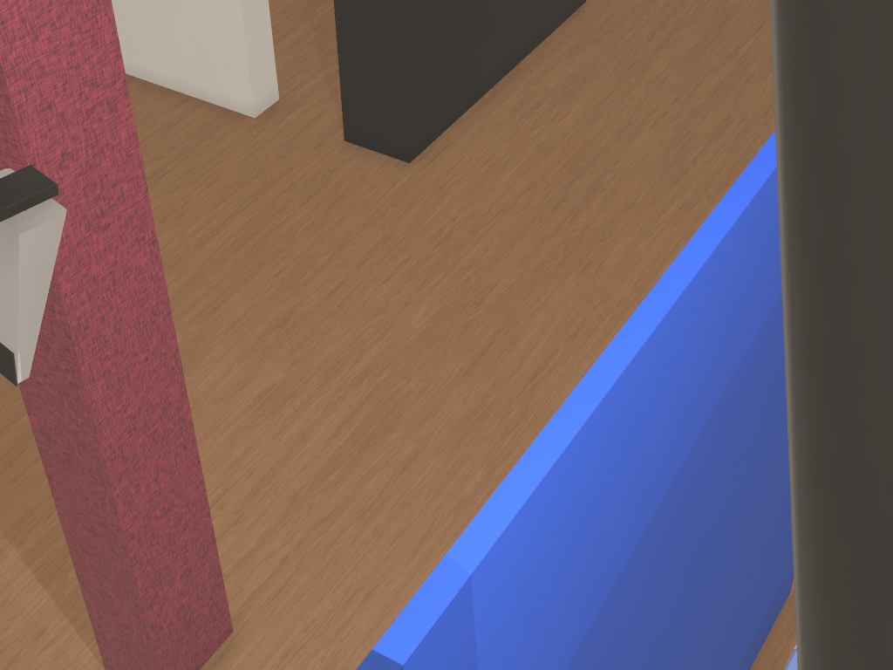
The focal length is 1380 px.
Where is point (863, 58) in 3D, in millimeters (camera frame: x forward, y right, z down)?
(290, 87, -58)

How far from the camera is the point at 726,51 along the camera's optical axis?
10.622ft

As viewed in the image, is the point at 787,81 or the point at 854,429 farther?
the point at 854,429

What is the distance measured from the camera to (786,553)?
187.4 centimetres

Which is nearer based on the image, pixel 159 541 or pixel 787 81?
pixel 787 81

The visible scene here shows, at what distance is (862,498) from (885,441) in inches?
0.96

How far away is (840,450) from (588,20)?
10.185 feet

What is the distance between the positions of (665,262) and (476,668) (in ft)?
6.153

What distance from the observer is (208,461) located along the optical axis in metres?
2.277

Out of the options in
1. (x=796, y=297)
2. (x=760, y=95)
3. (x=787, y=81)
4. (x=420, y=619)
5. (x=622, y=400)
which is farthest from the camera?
(x=760, y=95)

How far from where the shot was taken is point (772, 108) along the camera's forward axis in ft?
10.006

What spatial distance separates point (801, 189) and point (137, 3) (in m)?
2.893

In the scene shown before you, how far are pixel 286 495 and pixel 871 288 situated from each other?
1.947 meters

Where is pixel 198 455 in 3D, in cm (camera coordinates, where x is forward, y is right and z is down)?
(176.9, -31.7, 15.5)

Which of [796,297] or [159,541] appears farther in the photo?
[159,541]

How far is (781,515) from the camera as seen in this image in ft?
5.647

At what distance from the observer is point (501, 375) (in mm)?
2422

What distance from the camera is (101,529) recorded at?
170.7cm

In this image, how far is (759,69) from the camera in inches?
124.97

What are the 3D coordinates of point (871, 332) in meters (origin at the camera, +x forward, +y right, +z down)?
(0.332, 0.102, -0.001)

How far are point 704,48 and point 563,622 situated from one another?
247.5cm

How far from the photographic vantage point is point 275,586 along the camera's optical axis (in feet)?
6.833

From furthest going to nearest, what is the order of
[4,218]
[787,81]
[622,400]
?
[622,400], [4,218], [787,81]
